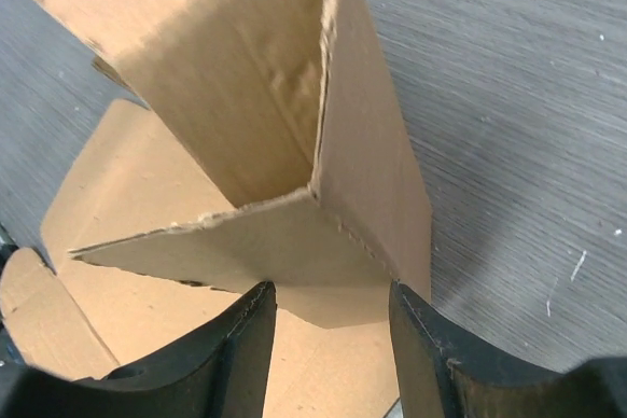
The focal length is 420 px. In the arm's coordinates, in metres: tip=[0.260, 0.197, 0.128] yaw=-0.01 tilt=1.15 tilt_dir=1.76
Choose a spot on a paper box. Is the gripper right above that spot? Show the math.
Paper box: pixel (85, 320)
Going straight down, the gripper lands at: (328, 289)
Gap right in the picture: about -0.287 m
Gap up in the picture: about -0.002 m
Picture right, in the arm's axes = (cos(yaw), sin(yaw)) = (cos(-0.01), sin(-0.01)) = (1.000, -0.010)
Picture up, in the arm's axes = (-sin(yaw), cos(yaw)) = (0.010, 1.000)
Move = gap right * picture right + gap up * picture up = -0.287 * (1.000, -0.010) + (-0.002) * (0.010, 1.000) = (-0.287, 0.001) m
Goal = tip + move = (0.260, 0.197) + (-0.287, 0.001) = (-0.027, 0.198) m
Length of the move = sqrt((-0.287)^2 + 0.001^2) = 0.287 m
Lined up (within 0.02 m)? 0.287 >= 0.02, so no
